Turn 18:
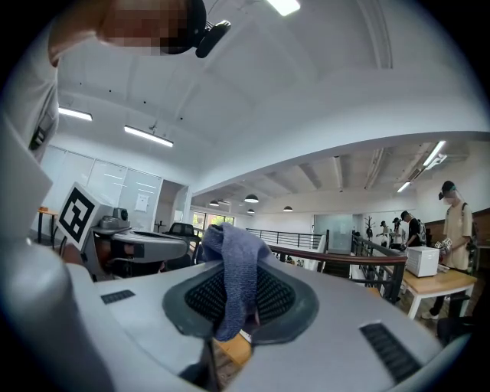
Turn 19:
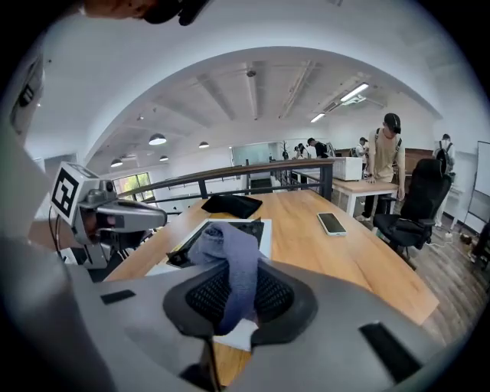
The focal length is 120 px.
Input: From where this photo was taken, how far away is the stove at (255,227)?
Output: That's 1.1 feet.
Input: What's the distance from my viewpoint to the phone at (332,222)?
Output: Depth: 1.3 feet.
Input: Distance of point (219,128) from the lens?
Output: 18.0 feet.
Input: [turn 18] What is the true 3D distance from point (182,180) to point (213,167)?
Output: Roughly 4.2 feet in a straight line.
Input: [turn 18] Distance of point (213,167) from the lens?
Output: Estimated at 10.2 feet.
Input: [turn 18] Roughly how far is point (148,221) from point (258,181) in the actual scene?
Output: My estimate is 15.8 feet.
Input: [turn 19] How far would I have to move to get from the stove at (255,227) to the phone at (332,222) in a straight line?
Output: Somewhere around 1.1 feet.
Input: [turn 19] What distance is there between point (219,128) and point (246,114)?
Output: I'd say 5.2 feet.
